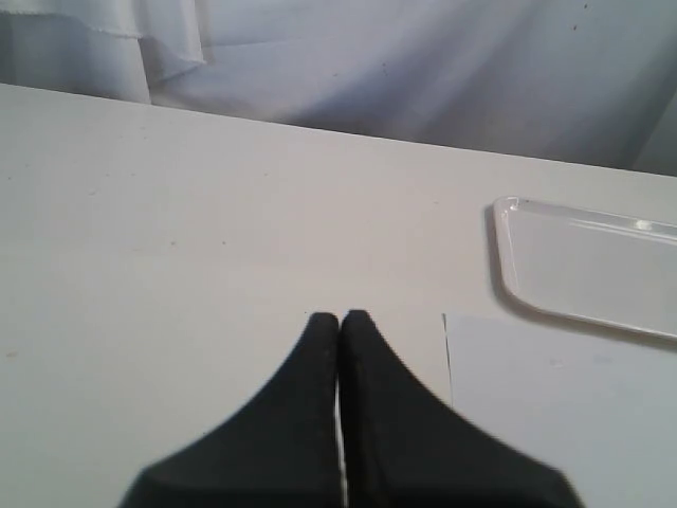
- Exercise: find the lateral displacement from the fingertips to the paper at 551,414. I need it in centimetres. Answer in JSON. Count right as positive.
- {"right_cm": 14.2}
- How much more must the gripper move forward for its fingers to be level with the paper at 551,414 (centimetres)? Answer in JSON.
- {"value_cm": 18.5}
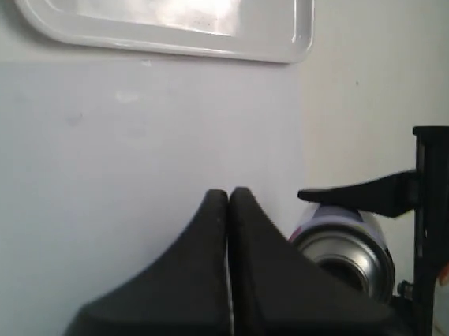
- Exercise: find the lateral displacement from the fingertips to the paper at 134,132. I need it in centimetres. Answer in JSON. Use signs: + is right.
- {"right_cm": -6.8}
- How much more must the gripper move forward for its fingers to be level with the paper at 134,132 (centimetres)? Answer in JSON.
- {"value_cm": 16.0}
